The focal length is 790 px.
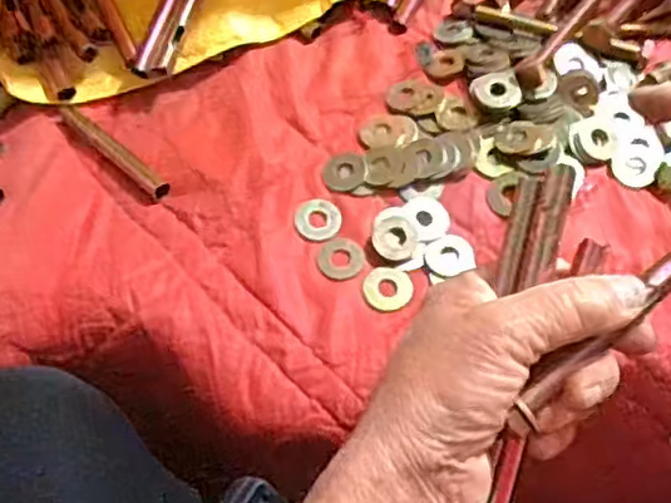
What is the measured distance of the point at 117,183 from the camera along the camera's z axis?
0.442m

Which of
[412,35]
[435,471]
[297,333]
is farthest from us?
[412,35]

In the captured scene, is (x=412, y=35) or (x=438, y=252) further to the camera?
(x=412, y=35)

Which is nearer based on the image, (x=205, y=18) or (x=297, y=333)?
(x=297, y=333)

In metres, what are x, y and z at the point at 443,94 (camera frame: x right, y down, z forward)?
(0.062, -0.090, 0.452)

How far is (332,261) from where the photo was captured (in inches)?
16.08

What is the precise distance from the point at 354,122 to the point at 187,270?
12.9cm

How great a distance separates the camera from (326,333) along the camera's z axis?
38.8 centimetres

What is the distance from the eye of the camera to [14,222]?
43.0 centimetres

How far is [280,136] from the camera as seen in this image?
44.6cm

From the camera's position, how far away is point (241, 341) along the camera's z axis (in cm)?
38.4

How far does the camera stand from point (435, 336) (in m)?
0.279

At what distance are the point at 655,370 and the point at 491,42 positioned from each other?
0.699ft

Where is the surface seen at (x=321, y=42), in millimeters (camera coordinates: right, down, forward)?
(-8, -127, 480)

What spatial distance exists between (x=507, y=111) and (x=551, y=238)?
16.4cm

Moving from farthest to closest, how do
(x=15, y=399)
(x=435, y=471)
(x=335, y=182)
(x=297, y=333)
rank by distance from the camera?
(x=335, y=182) → (x=297, y=333) → (x=15, y=399) → (x=435, y=471)

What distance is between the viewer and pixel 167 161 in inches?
17.50

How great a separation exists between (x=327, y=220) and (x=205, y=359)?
100 mm

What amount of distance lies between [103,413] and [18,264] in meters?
0.103

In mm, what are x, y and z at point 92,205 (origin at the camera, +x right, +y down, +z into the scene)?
(-134, -25, 433)

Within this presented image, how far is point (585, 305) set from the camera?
27.6 centimetres

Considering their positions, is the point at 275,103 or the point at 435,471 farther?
the point at 275,103

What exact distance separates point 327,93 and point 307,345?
0.160 meters
